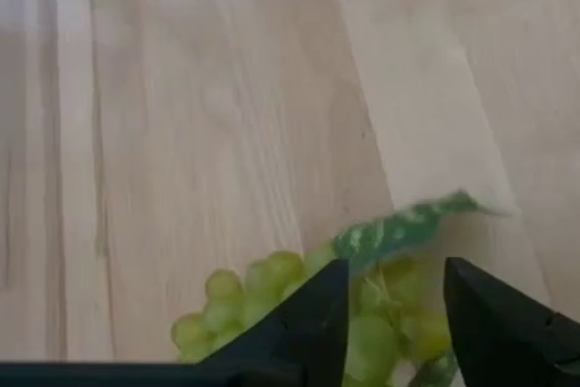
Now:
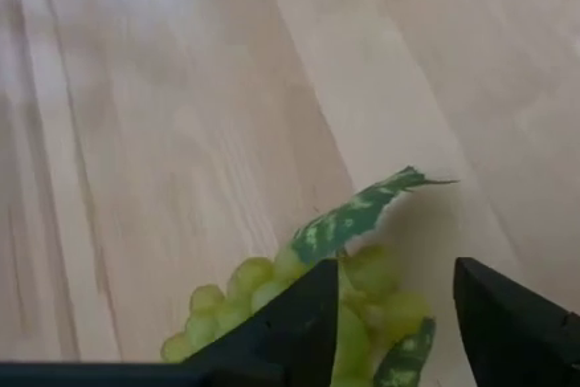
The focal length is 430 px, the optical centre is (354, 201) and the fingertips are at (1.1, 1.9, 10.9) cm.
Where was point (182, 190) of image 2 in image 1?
[205, 169]
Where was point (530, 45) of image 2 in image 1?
out of view
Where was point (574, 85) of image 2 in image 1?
out of view
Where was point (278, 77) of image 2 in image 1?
[327, 73]
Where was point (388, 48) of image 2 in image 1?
[449, 65]
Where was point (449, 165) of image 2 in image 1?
[495, 192]
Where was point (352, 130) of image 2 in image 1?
[399, 139]
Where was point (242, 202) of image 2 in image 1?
[270, 191]
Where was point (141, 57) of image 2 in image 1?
[179, 27]
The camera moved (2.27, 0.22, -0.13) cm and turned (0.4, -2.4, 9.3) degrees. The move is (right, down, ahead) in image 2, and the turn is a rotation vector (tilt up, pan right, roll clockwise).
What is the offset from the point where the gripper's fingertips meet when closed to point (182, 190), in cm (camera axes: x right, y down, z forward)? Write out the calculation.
Same point in image 1: (205, 169)
Lens distortion: small
Without the rotation = (205, 169) rotated by (-0.4, 2.4, -9.3) degrees = (222, 195)
Parallax in x = 222 − 182 = 40 px
Pixels from centre = 222 − 354 = -132 px
Depth = (focal length × move right − pixels from centre × move ahead) / parallax = (430 × 2.27 − (-132) × (-0.13)) / 40 = (976.1 − 17.16) / 40 = 958.94 / 40 = 24.0 cm
Right of the camera = (x − centre x) × depth / focal length = (182 − 354) × 24.0 / 430 = -9.6 cm
Down from the camera = (y − centre y) × depth / focal length = (190 − 201) × 24.0 / 430 = -0.6 cm
Offset = (right, down, depth) − fingertips = (-9.6, -0.6, 24.0) − (1.1, 1.9, 10.9) = (-10.7, -2.5, 13.1) cm
Would the fingertips close on that exact spot? no
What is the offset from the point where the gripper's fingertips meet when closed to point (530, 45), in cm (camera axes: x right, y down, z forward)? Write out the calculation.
Same point in image 1: out of view, so can't triangulate
Estimated depth ≈ 15.1 cm
Right of the camera = (x − centre x) × depth / focal length = (530 − 354) × 15.1 / 430 = 6.2 cm
Down from the camera = (y − centre y) × depth / focal length = (45 − 201) × 15.1 / 430 = -5.5 cm
Offset = (right, down, depth) − fingertips = (6.2, -5.5, 15.1) − (1.1, 1.9, 10.9) = (5.1, -7.4, 4.2) cm
Would the fingertips close on that exact spot? no
